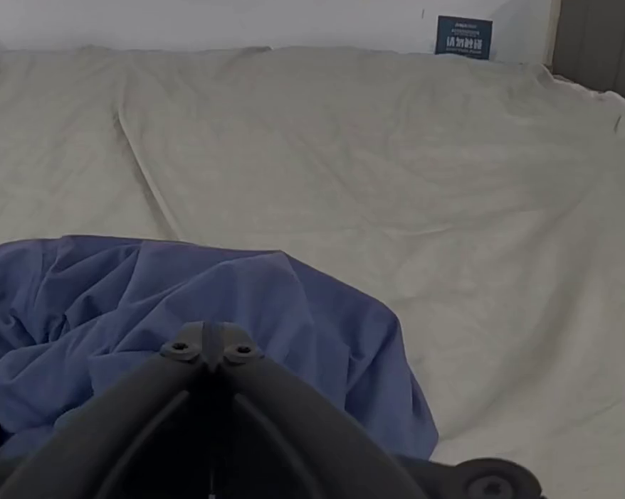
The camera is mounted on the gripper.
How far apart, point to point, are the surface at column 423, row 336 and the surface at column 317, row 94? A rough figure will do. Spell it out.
fifty-one centimetres
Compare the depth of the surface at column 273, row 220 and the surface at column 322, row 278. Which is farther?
the surface at column 273, row 220
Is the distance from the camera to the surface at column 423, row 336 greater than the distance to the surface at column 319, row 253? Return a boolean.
false
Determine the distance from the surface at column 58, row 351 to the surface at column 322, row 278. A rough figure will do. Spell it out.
nineteen centimetres
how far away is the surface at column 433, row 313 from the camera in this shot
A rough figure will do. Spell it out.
thirty-four centimetres
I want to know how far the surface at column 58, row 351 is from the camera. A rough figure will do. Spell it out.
twenty-two centimetres
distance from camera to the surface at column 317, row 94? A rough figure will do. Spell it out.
sixty-nine centimetres
